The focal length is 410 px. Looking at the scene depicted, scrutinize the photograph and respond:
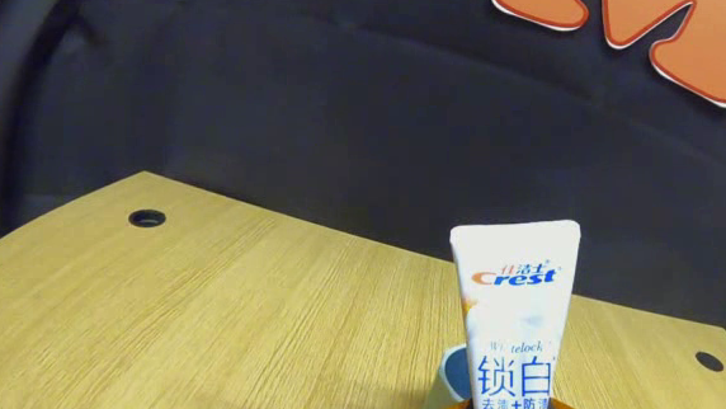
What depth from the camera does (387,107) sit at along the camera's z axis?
1.714ft

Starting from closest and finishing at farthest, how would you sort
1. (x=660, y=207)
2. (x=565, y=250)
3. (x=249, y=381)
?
(x=565, y=250)
(x=249, y=381)
(x=660, y=207)

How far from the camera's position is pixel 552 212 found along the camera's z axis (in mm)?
506

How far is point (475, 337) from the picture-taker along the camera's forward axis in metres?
0.112

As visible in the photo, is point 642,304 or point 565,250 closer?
point 565,250

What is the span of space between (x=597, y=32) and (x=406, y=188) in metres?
0.345

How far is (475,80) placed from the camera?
0.476 m

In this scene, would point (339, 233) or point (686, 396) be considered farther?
point (339, 233)

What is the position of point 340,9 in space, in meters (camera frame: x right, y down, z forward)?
(-0.053, -0.292, 0.493)

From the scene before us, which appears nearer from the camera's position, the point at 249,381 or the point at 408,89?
the point at 249,381

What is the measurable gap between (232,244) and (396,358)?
286 mm

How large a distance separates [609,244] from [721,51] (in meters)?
0.365

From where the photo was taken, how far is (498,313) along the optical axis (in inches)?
4.32

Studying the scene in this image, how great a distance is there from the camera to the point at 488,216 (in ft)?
1.757

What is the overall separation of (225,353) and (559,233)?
1.113 feet

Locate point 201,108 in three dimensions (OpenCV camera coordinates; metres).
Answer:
(-0.269, -0.171, 0.597)

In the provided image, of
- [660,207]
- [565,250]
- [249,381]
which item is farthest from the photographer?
[660,207]

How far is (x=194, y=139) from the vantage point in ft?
2.027

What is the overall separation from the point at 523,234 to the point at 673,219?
51.7cm

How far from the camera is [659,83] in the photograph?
39.8 centimetres

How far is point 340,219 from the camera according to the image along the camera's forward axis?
0.606 metres

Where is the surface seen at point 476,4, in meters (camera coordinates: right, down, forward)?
(0.115, -0.287, 0.440)

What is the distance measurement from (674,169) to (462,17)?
369 mm
